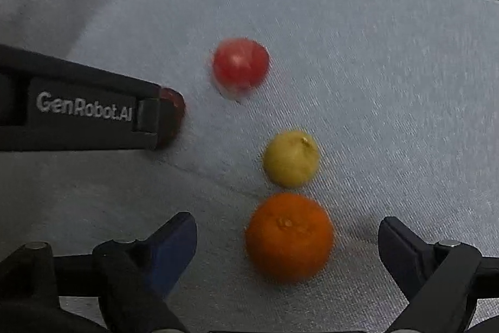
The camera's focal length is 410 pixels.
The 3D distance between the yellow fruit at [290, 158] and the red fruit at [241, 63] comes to 6.2 centimeters.
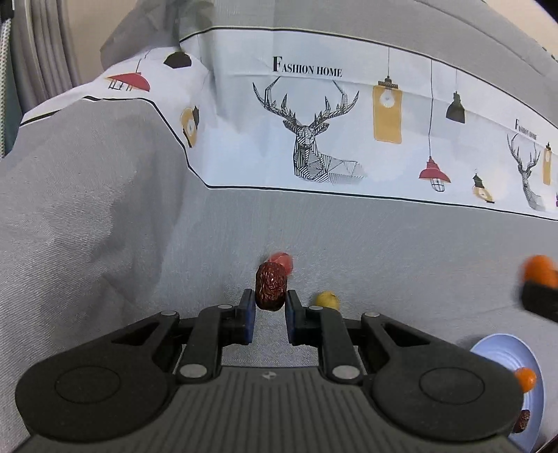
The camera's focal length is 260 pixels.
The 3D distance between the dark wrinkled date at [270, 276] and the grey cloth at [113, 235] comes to 13.7 centimeters.
